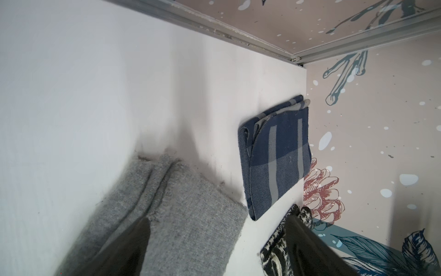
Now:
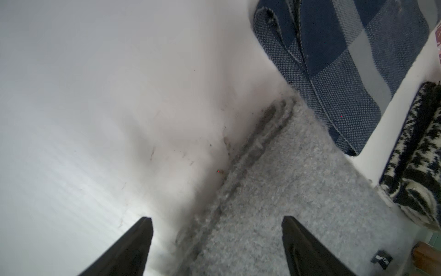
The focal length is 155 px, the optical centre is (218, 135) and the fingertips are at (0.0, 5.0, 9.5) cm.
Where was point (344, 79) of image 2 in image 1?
[262, 176]
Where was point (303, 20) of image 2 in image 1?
[257, 141]
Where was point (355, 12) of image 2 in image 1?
[275, 151]
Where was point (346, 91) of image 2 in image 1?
[261, 182]
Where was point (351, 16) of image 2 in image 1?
[273, 151]
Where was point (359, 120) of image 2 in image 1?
[262, 200]
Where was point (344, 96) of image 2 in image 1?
[260, 184]
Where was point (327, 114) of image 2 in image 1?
[250, 189]
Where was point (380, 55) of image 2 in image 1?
[279, 175]
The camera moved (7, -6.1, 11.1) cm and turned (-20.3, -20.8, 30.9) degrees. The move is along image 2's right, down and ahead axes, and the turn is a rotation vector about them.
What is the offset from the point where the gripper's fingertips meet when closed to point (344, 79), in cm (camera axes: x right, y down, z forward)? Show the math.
In image 1: (262, 176)
Lens distortion: small, but non-square pixels can throw off triangulation
Depth: about 17.5 cm
Right of the camera: about 14.4 cm
Down from the camera: about -5.9 cm
From the fingertips = (right, down, depth) - fingertips = (14.4, -5.9, 17.5) - (0.0, 5.0, 9.5) = (14.4, -10.9, 8.0) cm
Would closing now pinch that exact spot? no
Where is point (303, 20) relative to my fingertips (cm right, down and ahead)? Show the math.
In image 1: (257, 141)
Lens distortion: small, but non-square pixels can throw off triangulation
Depth: about 14.0 cm
Right of the camera: about 7.8 cm
Down from the camera: about -9.7 cm
From the fingertips = (right, down, depth) - fingertips = (7.8, -9.7, 14.0) - (0.0, 5.0, 9.5) = (7.8, -14.7, 4.5) cm
Would closing now pinch that exact spot? no
